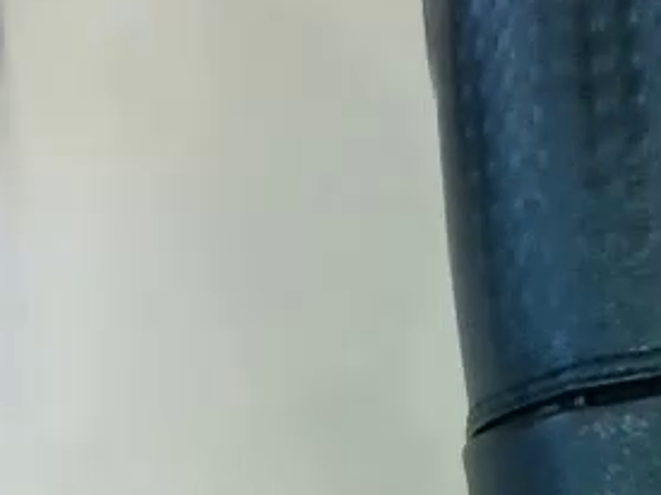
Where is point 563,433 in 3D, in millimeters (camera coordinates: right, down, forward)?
(24, 20, 88)

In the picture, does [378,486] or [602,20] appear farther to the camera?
[378,486]

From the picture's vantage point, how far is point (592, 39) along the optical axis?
0.302 feet

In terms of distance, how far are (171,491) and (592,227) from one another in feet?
1.089

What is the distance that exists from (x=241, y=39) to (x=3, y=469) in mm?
253

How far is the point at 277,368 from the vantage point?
35.6cm

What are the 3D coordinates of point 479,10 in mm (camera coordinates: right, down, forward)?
(17, -29, 101)

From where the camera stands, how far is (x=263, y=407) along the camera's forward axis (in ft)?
1.183

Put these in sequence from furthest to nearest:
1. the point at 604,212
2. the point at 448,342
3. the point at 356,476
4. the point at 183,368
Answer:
the point at 183,368 > the point at 356,476 > the point at 448,342 > the point at 604,212

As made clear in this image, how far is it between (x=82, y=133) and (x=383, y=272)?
15.5cm

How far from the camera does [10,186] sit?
406 millimetres

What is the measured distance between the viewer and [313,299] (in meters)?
0.345

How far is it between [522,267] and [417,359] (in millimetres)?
239

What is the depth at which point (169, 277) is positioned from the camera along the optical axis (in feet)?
1.222

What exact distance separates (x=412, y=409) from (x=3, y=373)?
8.56 inches

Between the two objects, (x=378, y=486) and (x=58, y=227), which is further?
(x=58, y=227)

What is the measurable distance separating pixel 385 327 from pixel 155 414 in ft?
0.395

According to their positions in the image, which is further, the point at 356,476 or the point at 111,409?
the point at 111,409

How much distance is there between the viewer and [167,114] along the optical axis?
1.197ft

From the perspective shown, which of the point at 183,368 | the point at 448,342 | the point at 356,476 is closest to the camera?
the point at 448,342

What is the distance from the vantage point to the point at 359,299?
1.109ft

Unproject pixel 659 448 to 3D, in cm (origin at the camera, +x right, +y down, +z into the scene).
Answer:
(3.3, 2.0, 8.3)

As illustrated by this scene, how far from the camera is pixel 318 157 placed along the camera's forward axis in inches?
13.33
